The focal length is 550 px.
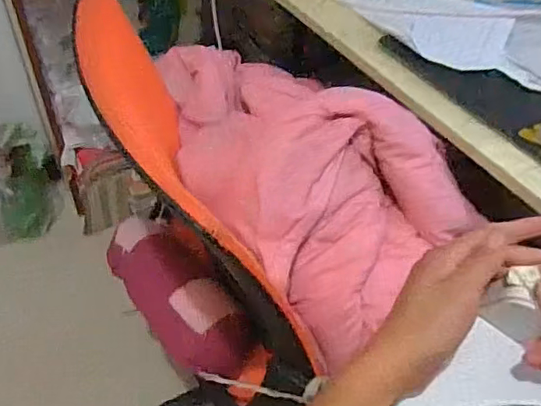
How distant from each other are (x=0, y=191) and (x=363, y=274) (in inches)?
45.30

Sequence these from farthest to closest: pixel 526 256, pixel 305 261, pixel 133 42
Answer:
pixel 133 42
pixel 305 261
pixel 526 256

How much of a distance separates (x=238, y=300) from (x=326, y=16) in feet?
1.560

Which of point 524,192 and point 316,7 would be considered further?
point 316,7

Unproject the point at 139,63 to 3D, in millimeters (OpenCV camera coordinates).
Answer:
(-194, -203, 779)

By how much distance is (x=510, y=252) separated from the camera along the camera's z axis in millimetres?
432

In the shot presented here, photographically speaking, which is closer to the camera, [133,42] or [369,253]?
[369,253]

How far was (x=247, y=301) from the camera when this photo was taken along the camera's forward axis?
66.1 centimetres

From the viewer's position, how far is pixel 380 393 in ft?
1.241

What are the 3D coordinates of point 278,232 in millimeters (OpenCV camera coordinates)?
(4, 31, 575)

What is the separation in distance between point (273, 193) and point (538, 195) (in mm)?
297

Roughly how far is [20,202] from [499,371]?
4.305 feet

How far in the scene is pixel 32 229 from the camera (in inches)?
58.88

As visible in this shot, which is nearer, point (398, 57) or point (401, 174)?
point (401, 174)

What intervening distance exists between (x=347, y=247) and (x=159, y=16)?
0.980 metres

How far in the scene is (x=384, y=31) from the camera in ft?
2.780

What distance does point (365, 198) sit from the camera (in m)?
0.635

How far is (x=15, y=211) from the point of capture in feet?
4.715

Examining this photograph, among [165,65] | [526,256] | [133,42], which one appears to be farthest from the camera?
[165,65]

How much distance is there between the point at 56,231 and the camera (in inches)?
60.94

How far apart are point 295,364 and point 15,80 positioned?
116.6cm

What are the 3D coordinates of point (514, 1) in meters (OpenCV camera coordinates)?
(0.369, -0.314, 0.946)

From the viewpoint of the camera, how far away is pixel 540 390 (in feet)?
1.505
